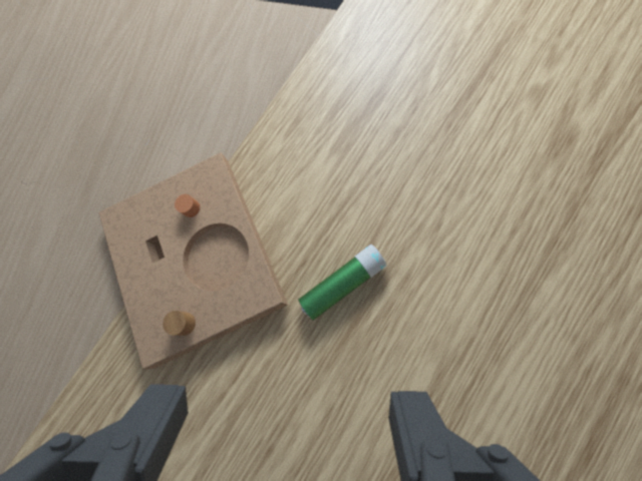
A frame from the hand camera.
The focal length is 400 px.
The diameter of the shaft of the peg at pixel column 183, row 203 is 0.4 inches.
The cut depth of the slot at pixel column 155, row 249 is 0.4 inches.
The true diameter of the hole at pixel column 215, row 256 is 1.6 inches.
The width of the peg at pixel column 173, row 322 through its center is 0.5 inches.
